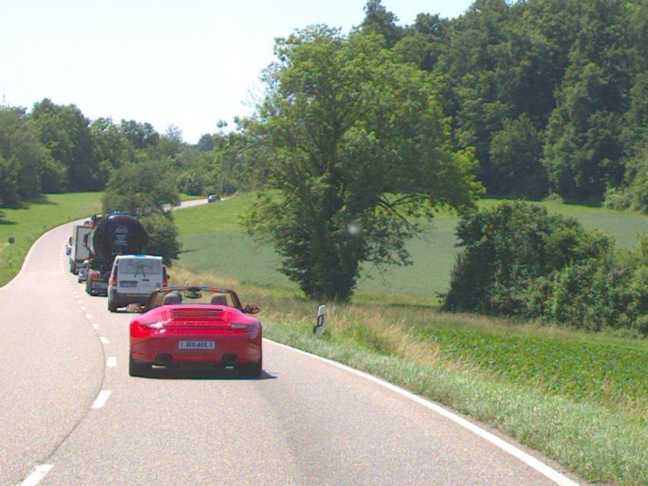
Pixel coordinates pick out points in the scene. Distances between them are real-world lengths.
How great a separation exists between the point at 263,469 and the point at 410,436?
13.7ft

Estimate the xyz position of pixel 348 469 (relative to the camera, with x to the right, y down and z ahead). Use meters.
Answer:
(0.18, 1.69, 18.77)

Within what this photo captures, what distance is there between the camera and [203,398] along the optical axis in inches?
1139

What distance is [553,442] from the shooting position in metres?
21.2

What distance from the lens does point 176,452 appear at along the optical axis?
66.5ft

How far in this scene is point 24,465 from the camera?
1911 cm

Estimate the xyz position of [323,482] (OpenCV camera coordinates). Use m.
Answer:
(0.00, 1.69, 17.73)

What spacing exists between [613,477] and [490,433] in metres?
5.41

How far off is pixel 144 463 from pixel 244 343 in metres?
14.0

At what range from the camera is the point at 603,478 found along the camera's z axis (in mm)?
17994

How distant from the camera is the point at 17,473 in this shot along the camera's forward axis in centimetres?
1837

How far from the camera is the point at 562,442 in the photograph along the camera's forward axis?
20887 mm

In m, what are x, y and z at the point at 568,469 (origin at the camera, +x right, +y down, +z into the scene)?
(1.85, 1.71, 18.95)

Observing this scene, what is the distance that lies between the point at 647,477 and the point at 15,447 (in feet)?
19.7

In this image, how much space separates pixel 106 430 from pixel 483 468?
213 inches

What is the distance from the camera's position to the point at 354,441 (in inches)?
869

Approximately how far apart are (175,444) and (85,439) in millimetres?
1222

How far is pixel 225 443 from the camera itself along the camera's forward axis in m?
21.3
